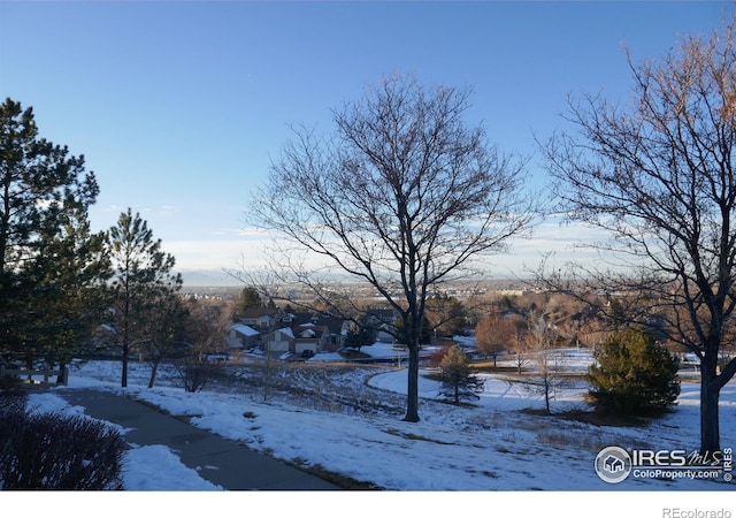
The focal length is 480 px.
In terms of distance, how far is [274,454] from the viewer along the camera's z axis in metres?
5.70

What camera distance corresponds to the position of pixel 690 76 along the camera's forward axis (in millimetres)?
6602

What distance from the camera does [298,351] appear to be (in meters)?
55.2

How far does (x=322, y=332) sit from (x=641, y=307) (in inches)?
2030

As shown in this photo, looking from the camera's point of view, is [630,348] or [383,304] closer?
[383,304]

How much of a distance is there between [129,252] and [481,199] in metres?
15.0

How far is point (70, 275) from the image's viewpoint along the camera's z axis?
1136cm

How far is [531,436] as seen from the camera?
473 inches

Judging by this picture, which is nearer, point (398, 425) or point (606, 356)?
point (398, 425)

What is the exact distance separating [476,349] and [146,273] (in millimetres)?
46358

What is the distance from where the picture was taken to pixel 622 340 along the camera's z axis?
21125 mm

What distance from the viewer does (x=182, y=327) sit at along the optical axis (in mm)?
21984

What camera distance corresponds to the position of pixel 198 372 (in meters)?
21.1

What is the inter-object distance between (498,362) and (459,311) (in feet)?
148

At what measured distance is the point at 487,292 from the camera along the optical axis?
10.1 metres

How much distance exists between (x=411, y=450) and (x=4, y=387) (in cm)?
824

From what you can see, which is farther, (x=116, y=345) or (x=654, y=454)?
(x=116, y=345)

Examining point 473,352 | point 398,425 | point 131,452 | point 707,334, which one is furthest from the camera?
point 473,352

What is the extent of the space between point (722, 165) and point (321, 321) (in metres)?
54.9

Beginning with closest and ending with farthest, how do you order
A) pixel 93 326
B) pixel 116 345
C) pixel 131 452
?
pixel 131 452 < pixel 93 326 < pixel 116 345

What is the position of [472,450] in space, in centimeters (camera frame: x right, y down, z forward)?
(145, 266, 664)

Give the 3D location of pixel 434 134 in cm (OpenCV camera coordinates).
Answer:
(129, -243, 930)

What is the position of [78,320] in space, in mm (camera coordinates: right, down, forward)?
(-6869, 1461, 11344)
